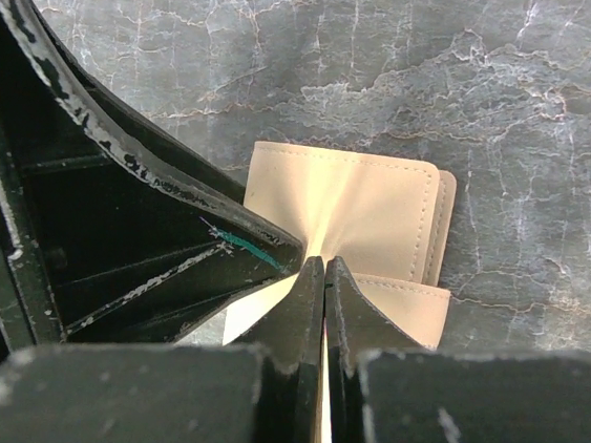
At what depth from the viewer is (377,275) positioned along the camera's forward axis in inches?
5.95

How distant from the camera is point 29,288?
95 millimetres

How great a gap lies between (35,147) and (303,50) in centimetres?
12.2

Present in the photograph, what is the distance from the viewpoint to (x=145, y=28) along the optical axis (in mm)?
222

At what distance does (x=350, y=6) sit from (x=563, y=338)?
0.143 meters

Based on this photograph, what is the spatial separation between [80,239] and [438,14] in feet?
0.455

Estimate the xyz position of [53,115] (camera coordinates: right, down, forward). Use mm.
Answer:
(-45, -20, 89)

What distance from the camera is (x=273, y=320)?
9.4 cm

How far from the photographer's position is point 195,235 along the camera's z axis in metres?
0.130

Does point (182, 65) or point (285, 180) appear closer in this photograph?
point (285, 180)

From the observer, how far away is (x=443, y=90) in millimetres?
159

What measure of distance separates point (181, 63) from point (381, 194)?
12.1 centimetres

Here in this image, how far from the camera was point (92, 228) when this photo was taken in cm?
11.1

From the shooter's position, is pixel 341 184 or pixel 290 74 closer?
pixel 341 184

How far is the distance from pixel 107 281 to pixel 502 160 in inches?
5.00

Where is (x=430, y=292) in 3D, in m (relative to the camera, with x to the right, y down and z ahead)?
(0.044, 0.023, 0.144)

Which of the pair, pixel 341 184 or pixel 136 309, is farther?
pixel 341 184

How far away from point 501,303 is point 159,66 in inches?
7.15

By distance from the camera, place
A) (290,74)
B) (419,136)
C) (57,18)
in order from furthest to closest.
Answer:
(57,18) > (290,74) > (419,136)

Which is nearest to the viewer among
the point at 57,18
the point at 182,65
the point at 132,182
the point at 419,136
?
the point at 132,182

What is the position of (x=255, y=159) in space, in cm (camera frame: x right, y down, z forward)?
(-1.5, -2.4, 17.3)

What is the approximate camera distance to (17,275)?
0.092 metres

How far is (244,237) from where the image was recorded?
0.139 metres
